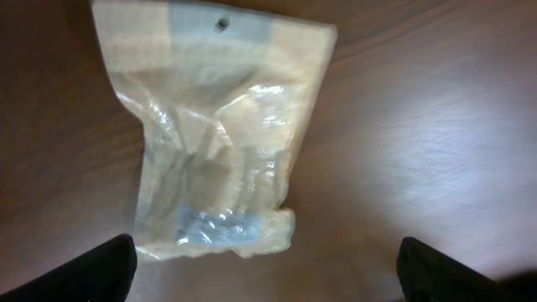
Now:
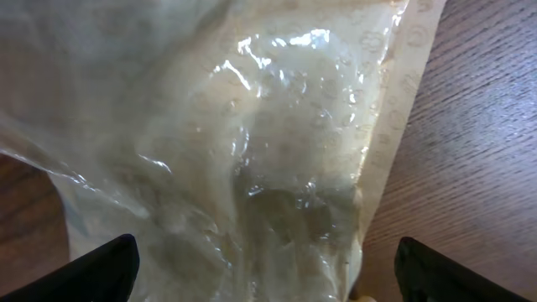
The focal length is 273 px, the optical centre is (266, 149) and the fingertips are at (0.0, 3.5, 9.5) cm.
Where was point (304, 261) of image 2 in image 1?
[262, 179]
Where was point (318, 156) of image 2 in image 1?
[271, 136]
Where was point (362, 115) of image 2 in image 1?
[291, 119]
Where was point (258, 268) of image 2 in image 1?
[244, 178]
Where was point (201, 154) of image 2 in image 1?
[228, 124]
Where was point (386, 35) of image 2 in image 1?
[301, 92]
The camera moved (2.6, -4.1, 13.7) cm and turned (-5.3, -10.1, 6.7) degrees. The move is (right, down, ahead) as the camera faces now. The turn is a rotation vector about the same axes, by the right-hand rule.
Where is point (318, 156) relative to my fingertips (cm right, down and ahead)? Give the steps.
Match in image 1: (271, 136)
Lens distortion: small
Without the rotation = (271, 136) rotated by (5.3, 10.1, -6.7) degrees = (317, 107)
Shift in y = 107 - 156 = -49 px
Pixels from centre = 107 - 149 = -42 px
Depth = (focal length * move down - pixels from centre * move ahead) / shift = (273 * (-4.1) - (-42) * 13.7) / (-49) = (-1119.3 - (-575.4)) / (-49) = -543.9 / (-49) = 11.1 cm
Right of the camera = (x - centre x) * depth / focal length = (318 - 266) * 11.1 / 273 = 2.1 cm
Down from the camera = (y - centre y) * depth / focal length = (156 - 149) * 11.1 / 273 = 0.3 cm
From the fingertips = (right, down, depth) - fingertips = (2.1, 0.3, 11.1) - (0.0, 3.5, 9.5) = (2.1, -3.2, 1.6) cm
Would the fingertips close on that exact spot? no
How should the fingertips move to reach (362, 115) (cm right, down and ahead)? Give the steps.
Match in image 1: (291, 119)
Lens distortion: small, but there's too little parallax to triangulate reliably
Depth: about 9.6 cm
Right of the camera = (x - centre x) * depth / focal length = (362 - 266) * 9.6 / 273 = 3.4 cm
Down from the camera = (y - centre y) * depth / focal length = (115 - 149) * 9.6 / 273 = -1.2 cm
From the fingertips = (right, down, depth) - fingertips = (3.4, -1.2, 9.6) - (0.0, 3.5, 9.5) = (3.4, -4.7, 0.1) cm
Would the fingertips close on that exact spot? no
